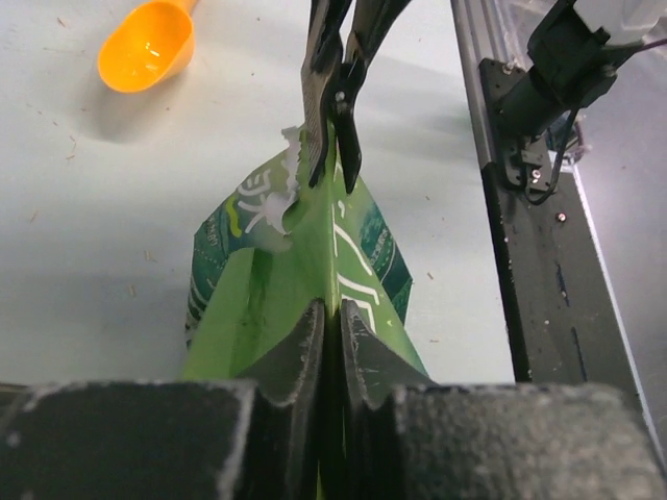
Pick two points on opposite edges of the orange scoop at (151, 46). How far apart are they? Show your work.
Actual size: about 7.3 cm
Edges: (103, 46), (194, 46)
Apparent size = 194 - 103 = 91 px
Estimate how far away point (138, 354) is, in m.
0.288
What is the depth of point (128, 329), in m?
0.293
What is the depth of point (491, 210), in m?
0.453
